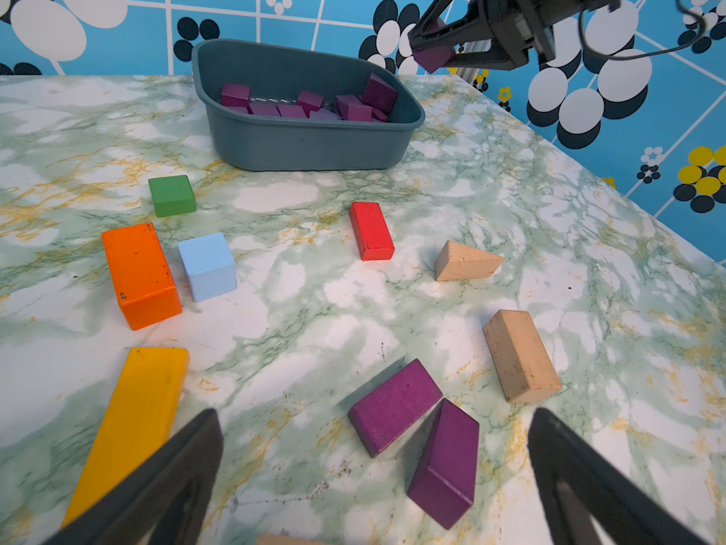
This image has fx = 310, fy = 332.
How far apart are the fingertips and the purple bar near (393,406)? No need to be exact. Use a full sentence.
From the fingertips, the distance to the purple bar near (393,406) comes to 5 inches.
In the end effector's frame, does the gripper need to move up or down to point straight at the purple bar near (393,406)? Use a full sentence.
For pointing at the purple bar near (393,406), the required vertical shift in the end effector's frame is down.
